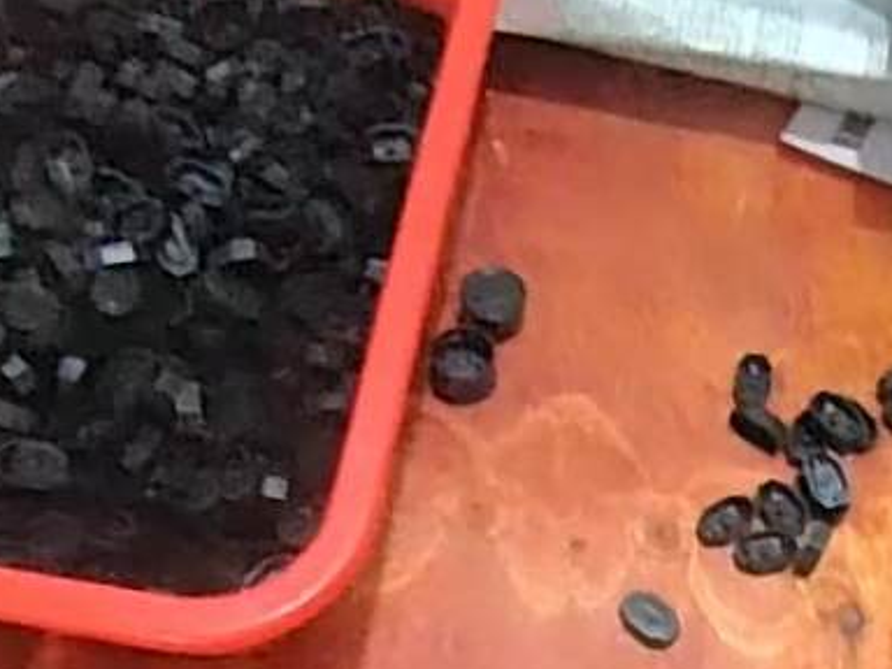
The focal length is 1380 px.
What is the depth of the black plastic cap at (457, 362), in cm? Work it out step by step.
Endpoints: (462, 327), (462, 406)
Actual size: about 3.0 cm
Apparent size = 406 - 327 = 79 px
Distance from the camera = focal length * actual size / apparent size = 1380 * 3.0 / 79 = 52.4 cm
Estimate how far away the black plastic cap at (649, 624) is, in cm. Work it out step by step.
Endpoints: (619, 620), (679, 620)
Actual size: about 2.1 cm
Apparent size = 679 - 619 = 60 px
Distance from the camera = focal length * actual size / apparent size = 1380 * 2.1 / 60 = 48.3 cm
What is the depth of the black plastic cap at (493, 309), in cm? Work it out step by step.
Endpoints: (496, 266), (496, 343)
Actual size: about 3.0 cm
Apparent size = 343 - 266 = 77 px
Distance from the camera = focal length * actual size / apparent size = 1380 * 3.0 / 77 = 53.8 cm
